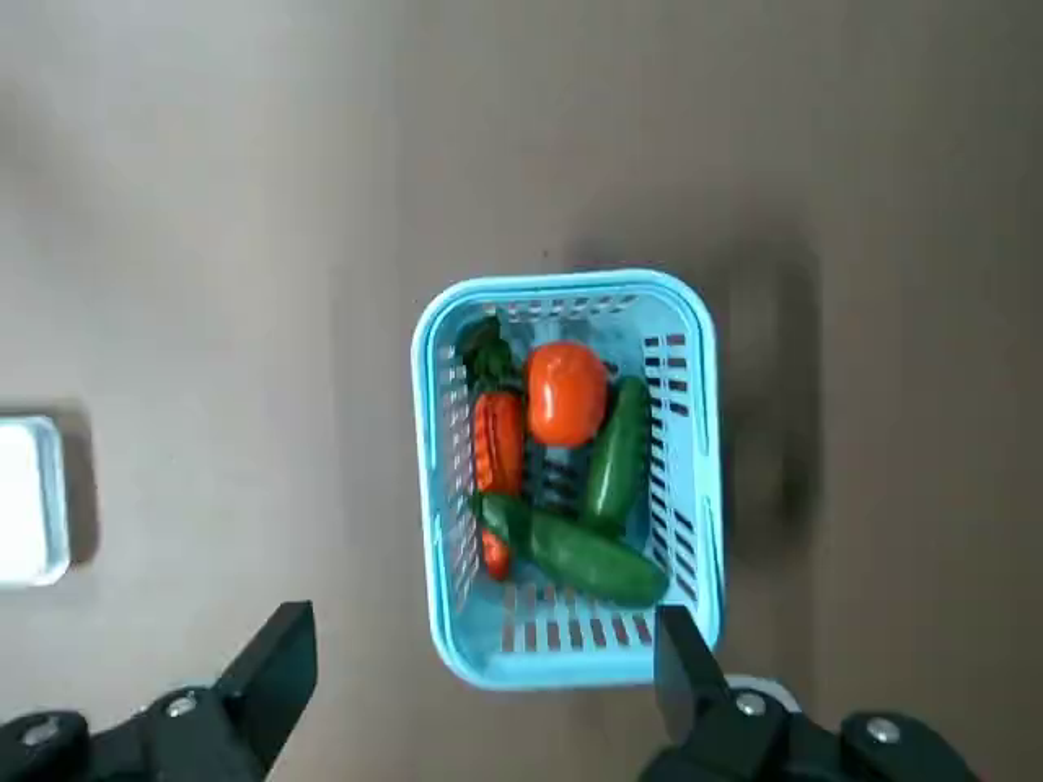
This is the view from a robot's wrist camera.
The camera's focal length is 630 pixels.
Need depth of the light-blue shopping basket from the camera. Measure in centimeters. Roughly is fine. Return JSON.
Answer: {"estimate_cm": 43}
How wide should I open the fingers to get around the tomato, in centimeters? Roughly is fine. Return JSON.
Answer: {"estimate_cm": 7}
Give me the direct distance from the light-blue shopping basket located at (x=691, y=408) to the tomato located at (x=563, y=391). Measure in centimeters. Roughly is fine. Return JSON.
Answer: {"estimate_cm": 10}
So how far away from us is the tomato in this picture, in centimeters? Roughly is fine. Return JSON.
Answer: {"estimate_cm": 49}
